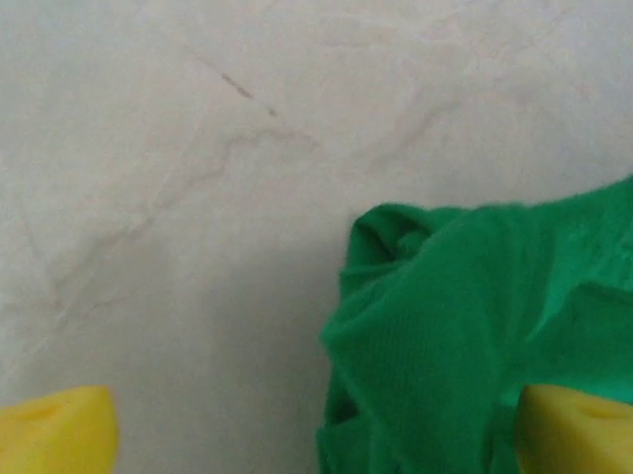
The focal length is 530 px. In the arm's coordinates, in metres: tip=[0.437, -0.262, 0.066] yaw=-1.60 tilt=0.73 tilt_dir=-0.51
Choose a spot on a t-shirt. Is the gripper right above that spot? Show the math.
T-shirt: at (603, 291)
Spot straight below the gripper: (249, 385)
Gap right in the image ≈ 0.056 m
Gap up in the image ≈ 0.022 m
Image right, in the arm's axes = (cos(yaw), sin(yaw)) = (cos(-1.60), sin(-1.60)) = (-0.029, -1.000)
Image up, in the arm's axes = (-sin(yaw), cos(yaw)) = (1.000, -0.029)
Move = gap right * image right + gap up * image up = 0.056 * (-0.029, -1.000) + 0.022 * (1.000, -0.029) = (0.020, -0.057) m
Target = tip + move = (0.437, -0.262) + (0.020, -0.057) = (0.457, -0.319) m
Length of the move = sqrt(0.020^2 + (-0.057)^2) = 0.060 m
Lined up (within 0.02 m)? 0.060 >= 0.02, so no
